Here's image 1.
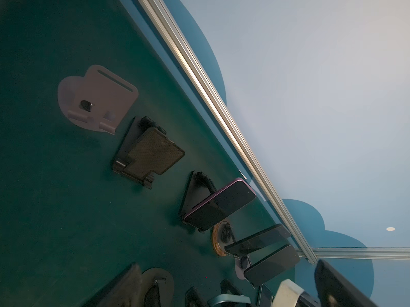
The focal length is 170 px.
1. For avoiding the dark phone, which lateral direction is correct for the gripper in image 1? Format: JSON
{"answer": "left"}
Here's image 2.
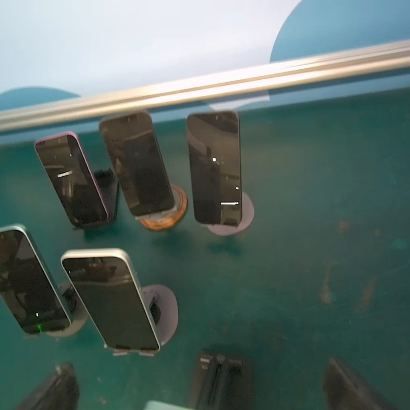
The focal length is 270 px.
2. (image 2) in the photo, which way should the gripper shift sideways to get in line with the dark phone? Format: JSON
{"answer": "left"}
